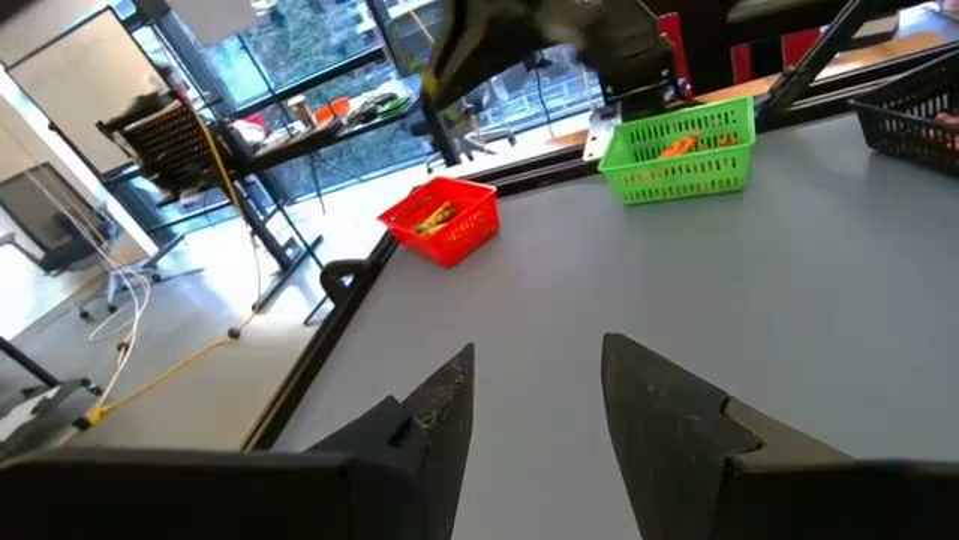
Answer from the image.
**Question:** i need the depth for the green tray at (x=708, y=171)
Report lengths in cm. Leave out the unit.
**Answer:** 48.8

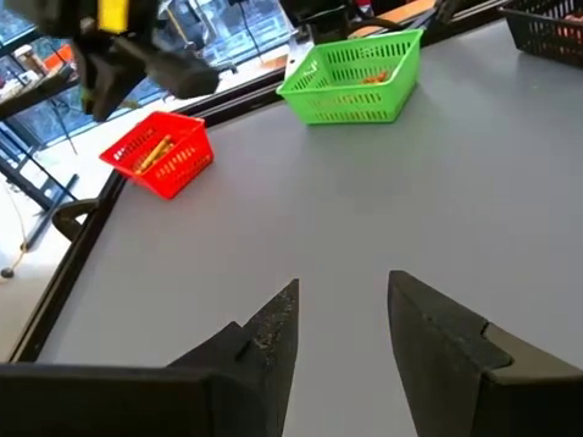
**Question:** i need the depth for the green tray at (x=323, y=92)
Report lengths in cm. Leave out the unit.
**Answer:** 45.3

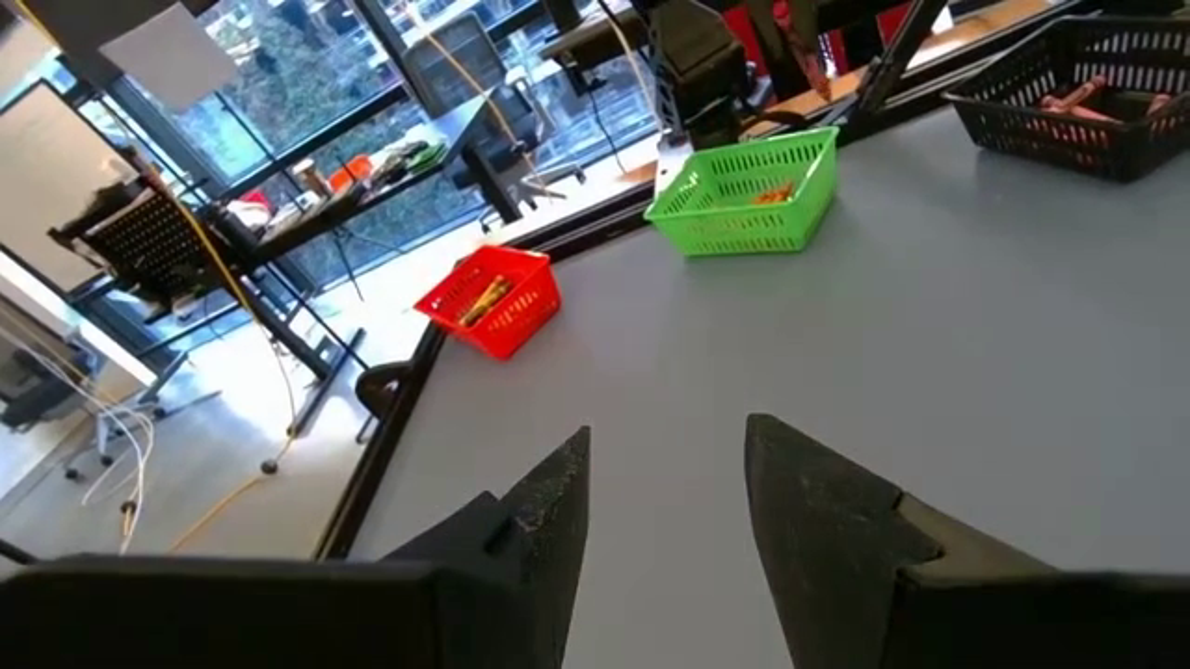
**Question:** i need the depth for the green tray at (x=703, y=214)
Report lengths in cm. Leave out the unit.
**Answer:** 52.2

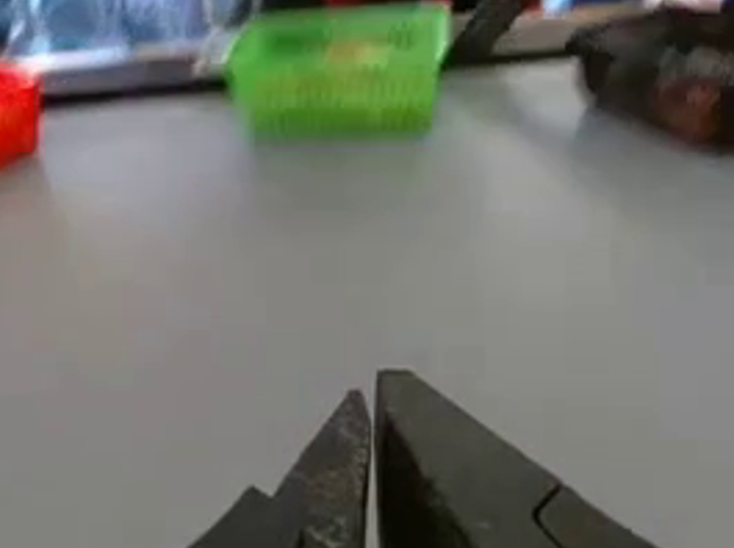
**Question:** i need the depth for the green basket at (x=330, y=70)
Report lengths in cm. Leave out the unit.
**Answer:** 60.4

